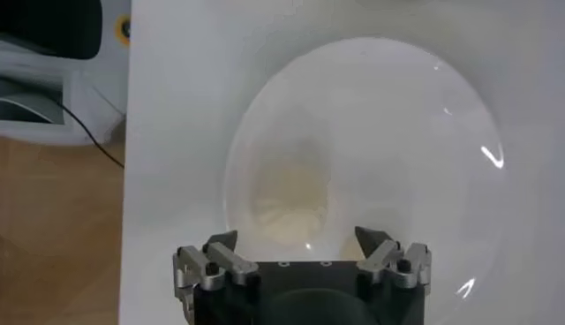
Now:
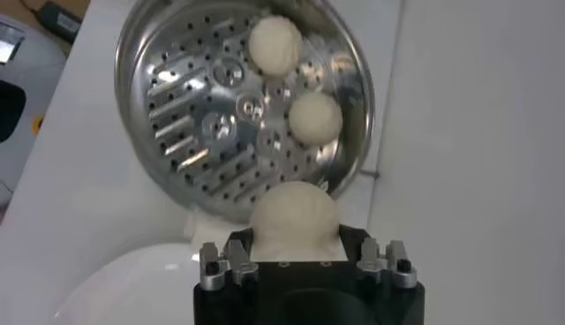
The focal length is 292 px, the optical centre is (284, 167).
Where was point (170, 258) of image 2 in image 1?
[356, 70]
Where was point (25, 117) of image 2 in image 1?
[106, 27]
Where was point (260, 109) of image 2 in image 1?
out of view
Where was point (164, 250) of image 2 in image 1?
[347, 56]
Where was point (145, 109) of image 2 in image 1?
out of view
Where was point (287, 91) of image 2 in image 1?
out of view
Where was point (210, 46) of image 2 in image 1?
out of view
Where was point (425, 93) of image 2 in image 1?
out of view
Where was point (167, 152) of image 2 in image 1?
out of view
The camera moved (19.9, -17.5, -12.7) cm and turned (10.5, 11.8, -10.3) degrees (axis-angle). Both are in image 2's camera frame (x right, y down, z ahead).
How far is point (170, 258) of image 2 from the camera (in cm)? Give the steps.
Match in image 1: (356, 70)
Lens distortion: small
Corrected for the turn = (356, 70) rotated by (-10.5, -11.8, 10.3) degrees = (303, 137)
Parallax in x = 303 - 170 = 133 px
Pixels from centre = 303 - 284 = 19 px
Depth = (focal length * move right - pixels from centre * move ahead) / parallax = (292 * 19.9 - 19 * (-12.7)) / 133 = (5810.8 - (-241.3)) / 133 = 6052.1 / 133 = 45.5 cm
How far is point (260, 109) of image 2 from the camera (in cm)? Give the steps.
Match in image 1: out of view, so can't triangulate
Depth by eye: about 39.2 cm
